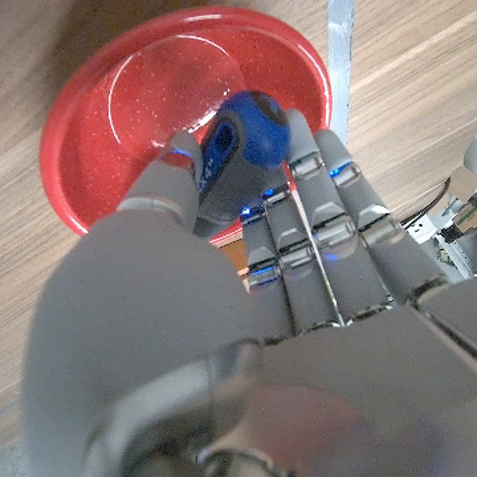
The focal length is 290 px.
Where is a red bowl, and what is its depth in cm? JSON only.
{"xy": [143, 119], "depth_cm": 18.7}
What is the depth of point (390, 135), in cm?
33.0
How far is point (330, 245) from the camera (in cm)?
10.5
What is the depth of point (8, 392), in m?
0.49
